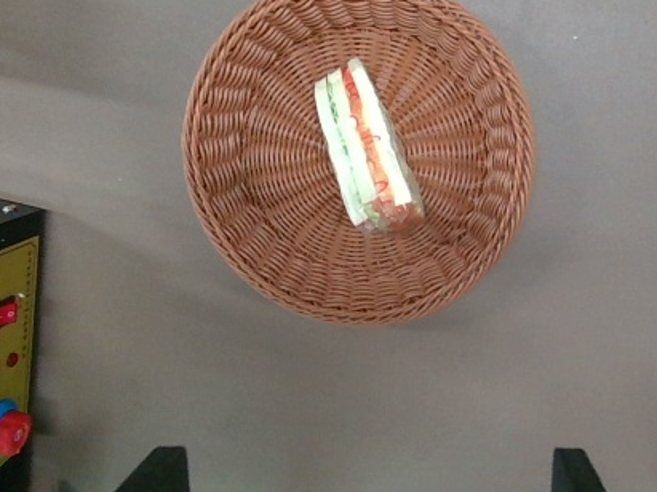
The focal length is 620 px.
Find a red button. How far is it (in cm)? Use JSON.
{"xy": [13, 360], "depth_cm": 58.5}
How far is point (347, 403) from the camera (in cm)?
64.1
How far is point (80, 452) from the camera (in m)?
0.661
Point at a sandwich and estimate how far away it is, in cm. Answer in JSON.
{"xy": [366, 154], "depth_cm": 47.1}
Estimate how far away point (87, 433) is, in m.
0.655
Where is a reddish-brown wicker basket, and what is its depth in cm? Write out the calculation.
Position in the image: (256, 234)
Edge pixels: (183, 147), (534, 147)
Apparent size = 534 − 183 = 351 px
Actual size ≈ 29.2 cm
Distance = focal length × actual size ÷ apparent size = 620 × 29.2 ÷ 351 = 51.6 cm
